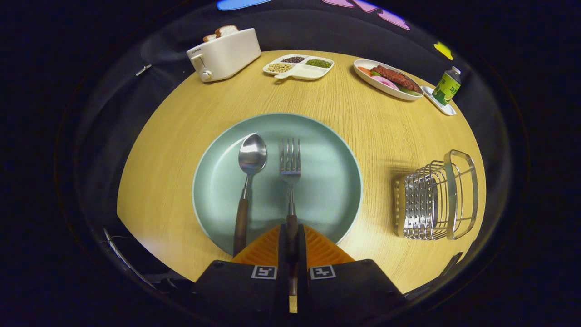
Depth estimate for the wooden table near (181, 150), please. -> Roughly 22.1 cm from the viewpoint.
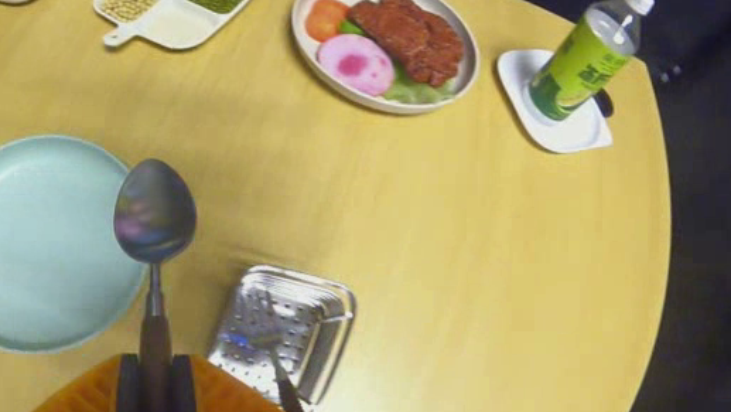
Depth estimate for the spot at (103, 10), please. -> Roughly 40.9 cm from the viewpoint.
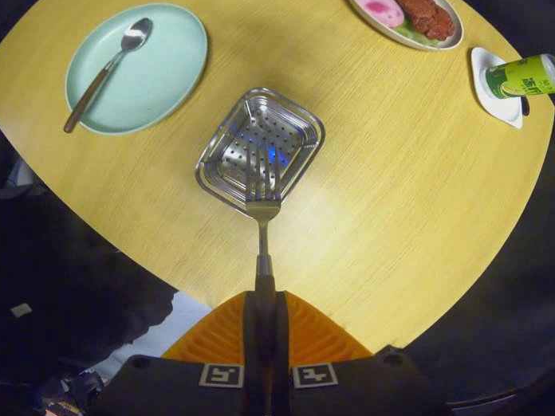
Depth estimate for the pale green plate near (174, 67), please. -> Roughly 25.5 cm from the viewpoint.
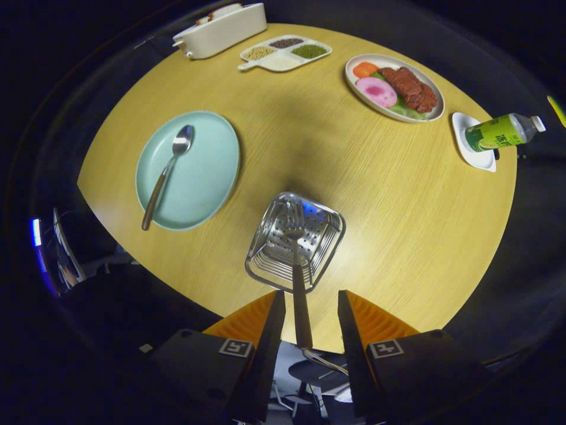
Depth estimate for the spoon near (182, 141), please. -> Roughly 28.2 cm from the viewpoint.
